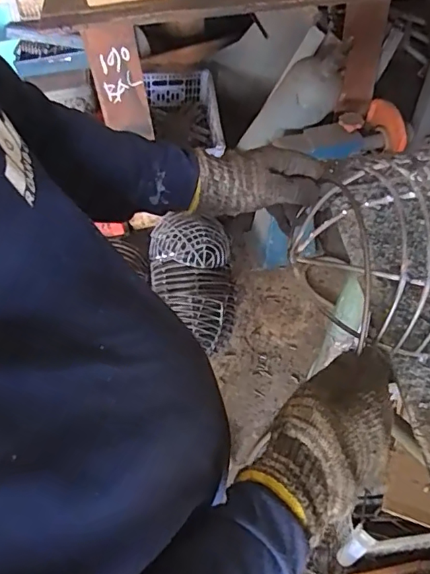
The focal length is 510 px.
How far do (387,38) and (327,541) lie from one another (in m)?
1.356

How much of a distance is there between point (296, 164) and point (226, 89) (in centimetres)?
156.2

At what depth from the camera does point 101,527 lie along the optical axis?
0.856ft

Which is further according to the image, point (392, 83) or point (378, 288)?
point (392, 83)

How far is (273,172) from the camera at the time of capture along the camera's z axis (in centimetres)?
55.2

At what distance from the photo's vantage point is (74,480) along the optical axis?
252mm

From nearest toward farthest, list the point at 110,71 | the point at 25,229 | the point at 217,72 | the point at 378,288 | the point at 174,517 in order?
the point at 25,229, the point at 174,517, the point at 378,288, the point at 110,71, the point at 217,72

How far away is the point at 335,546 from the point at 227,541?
3.200 ft

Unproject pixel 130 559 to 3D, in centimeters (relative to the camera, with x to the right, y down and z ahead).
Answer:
(-4.6, 14.8, 28.2)

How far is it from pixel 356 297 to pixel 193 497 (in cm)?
47.3

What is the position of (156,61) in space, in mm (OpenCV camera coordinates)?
(-239, -918, 2034)

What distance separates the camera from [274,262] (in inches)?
63.70

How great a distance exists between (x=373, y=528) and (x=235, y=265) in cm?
85.8

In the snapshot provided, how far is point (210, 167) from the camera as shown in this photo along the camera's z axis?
535 mm

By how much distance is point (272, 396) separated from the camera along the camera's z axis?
1.398m

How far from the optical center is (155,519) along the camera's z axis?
311 millimetres

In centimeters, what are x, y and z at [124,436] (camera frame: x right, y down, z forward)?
(-5.2, 8.6, 29.6)

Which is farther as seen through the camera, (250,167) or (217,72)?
(217,72)

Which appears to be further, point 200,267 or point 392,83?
point 392,83

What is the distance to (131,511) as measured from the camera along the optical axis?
288mm

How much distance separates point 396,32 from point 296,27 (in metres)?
0.357

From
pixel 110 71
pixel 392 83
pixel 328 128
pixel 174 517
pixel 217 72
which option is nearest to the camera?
pixel 174 517

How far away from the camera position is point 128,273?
0.382 meters
